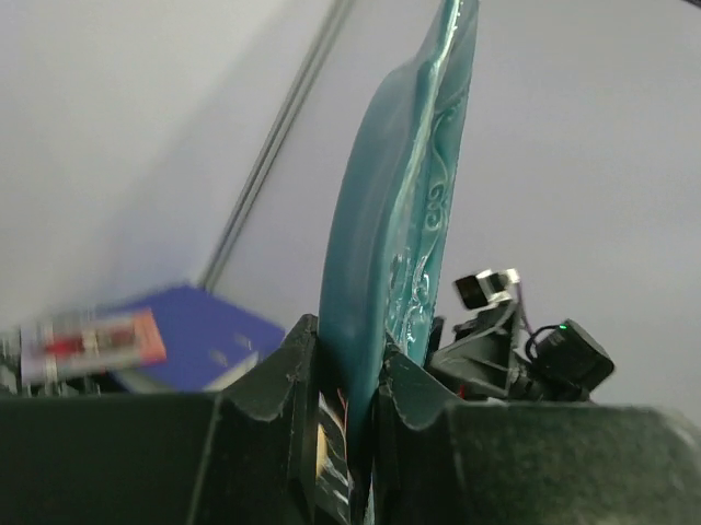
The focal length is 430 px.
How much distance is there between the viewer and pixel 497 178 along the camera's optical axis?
0.80 metres

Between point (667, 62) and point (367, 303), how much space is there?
84.3 centimetres

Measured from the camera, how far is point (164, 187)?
764 mm

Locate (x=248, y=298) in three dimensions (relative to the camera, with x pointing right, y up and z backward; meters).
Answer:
(-0.258, -0.078, -1.060)

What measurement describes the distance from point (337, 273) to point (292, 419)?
0.04 m

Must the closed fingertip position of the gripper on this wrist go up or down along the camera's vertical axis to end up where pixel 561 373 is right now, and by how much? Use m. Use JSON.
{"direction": "down", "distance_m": 0.089}

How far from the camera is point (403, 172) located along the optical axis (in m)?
0.10

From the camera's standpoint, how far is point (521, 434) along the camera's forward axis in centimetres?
3.3

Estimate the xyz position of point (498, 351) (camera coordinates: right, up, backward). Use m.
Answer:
(0.143, -0.083, -0.415)

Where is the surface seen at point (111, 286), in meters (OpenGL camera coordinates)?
(-0.456, -0.037, -0.803)

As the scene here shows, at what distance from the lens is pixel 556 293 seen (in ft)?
2.63

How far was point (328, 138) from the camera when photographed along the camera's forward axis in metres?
0.92

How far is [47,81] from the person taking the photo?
19.53 inches

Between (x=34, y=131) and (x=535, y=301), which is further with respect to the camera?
(x=535, y=301)

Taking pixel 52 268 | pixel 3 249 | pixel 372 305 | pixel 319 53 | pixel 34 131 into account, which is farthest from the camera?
pixel 319 53

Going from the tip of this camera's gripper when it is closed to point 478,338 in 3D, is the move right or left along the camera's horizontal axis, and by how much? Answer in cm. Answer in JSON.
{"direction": "right", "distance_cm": 12.4}

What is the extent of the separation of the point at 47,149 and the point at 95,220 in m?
0.16

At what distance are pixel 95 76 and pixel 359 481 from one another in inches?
24.49

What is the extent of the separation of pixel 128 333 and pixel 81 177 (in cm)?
28.3

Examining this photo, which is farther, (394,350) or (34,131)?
(34,131)

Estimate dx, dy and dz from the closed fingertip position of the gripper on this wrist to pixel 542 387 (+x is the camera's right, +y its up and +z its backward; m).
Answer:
(0.196, -0.104, -0.282)

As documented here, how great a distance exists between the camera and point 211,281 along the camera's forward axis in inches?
42.41

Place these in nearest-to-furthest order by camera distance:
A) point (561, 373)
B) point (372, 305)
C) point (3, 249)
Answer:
1. point (372, 305)
2. point (561, 373)
3. point (3, 249)

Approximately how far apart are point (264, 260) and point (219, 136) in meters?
0.32

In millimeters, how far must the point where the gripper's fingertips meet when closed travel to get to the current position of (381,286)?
53

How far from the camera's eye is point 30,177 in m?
0.55

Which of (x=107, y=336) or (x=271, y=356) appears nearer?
(x=271, y=356)
